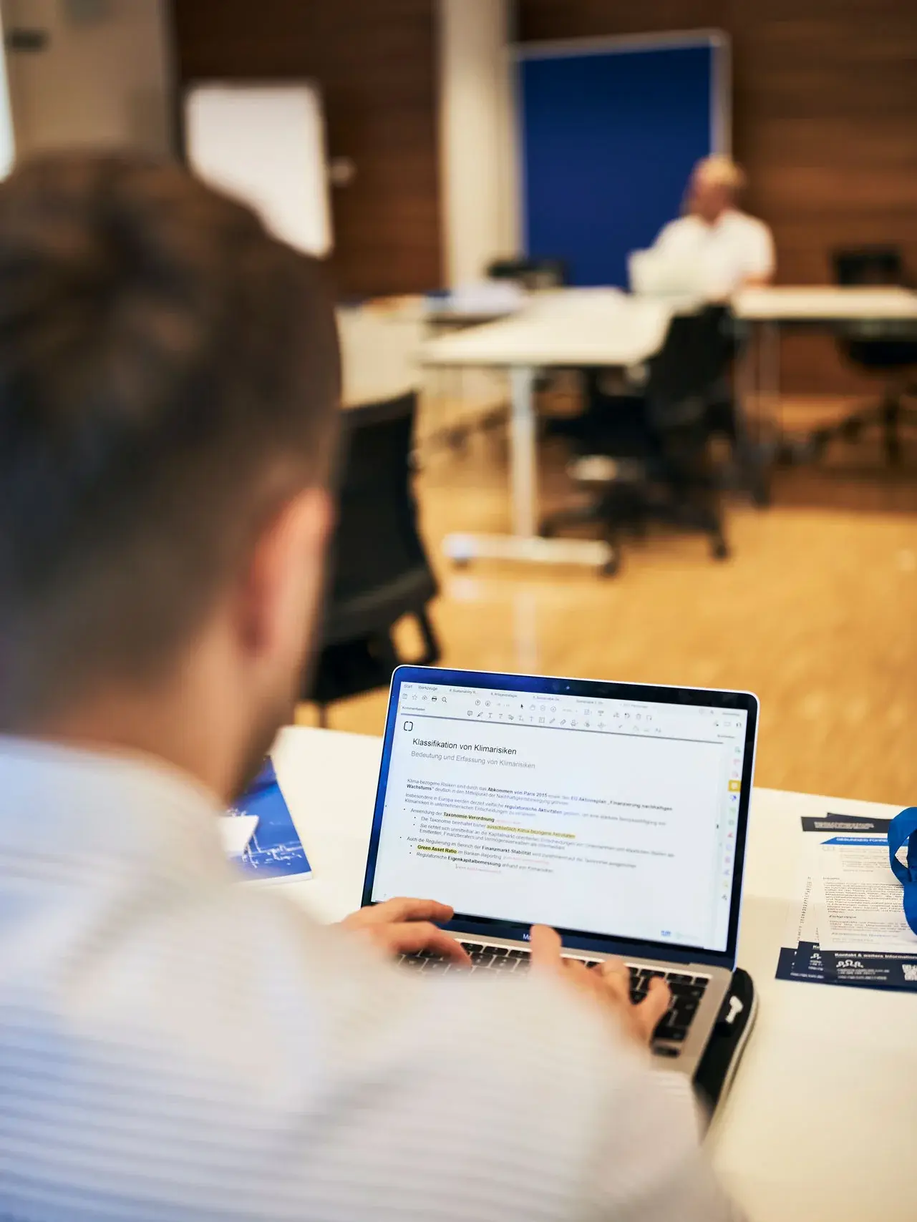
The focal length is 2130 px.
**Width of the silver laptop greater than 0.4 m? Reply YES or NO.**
NO

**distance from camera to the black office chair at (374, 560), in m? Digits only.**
3.61

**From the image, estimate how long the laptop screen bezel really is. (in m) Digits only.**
0.34

